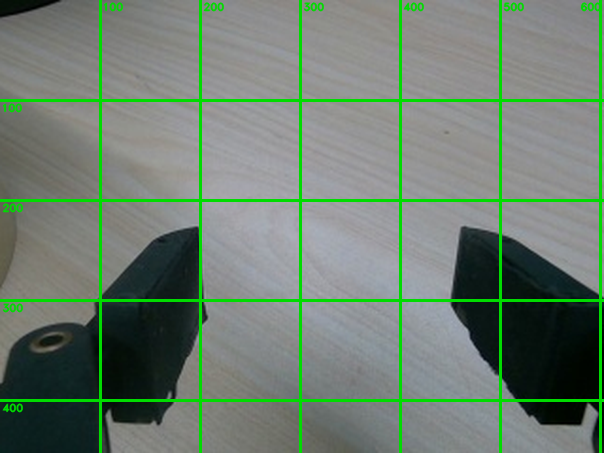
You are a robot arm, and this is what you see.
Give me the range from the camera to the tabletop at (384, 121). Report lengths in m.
Around 0.227 m.

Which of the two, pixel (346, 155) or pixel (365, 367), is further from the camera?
I think pixel (346, 155).

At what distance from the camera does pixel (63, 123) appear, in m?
It's 0.215 m away.

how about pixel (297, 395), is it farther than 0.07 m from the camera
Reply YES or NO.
YES

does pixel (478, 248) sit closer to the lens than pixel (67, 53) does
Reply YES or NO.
YES

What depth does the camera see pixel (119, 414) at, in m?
It's roughly 0.070 m from the lens.

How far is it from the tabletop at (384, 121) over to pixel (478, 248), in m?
Close to 0.149 m.

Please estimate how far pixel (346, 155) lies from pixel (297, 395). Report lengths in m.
0.119 m

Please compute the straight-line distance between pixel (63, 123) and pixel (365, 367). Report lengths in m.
Just about 0.196 m.

